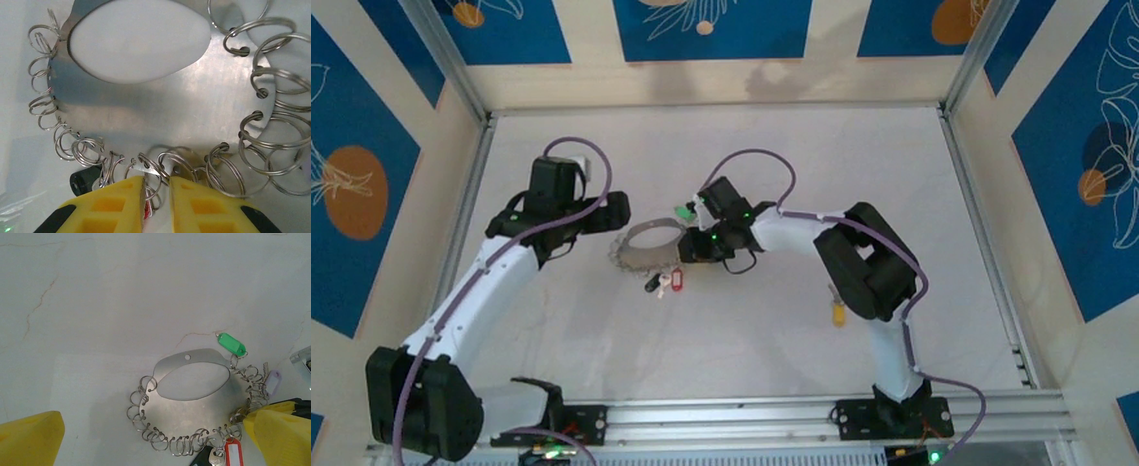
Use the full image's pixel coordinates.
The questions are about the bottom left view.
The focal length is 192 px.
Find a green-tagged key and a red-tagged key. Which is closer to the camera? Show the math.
Green-tagged key: at (231, 343), depth ≈ 29.6 cm
Red-tagged key: at (233, 454), depth ≈ 25.9 cm
Compare the depths: 25.9 < 29.6
Closer: red-tagged key
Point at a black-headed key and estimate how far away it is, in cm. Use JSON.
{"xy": [204, 459], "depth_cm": 25.0}
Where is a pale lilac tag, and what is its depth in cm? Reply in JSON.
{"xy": [273, 378], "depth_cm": 30.0}
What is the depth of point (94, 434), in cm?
23.6
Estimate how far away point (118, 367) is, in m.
0.26
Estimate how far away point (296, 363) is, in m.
0.20
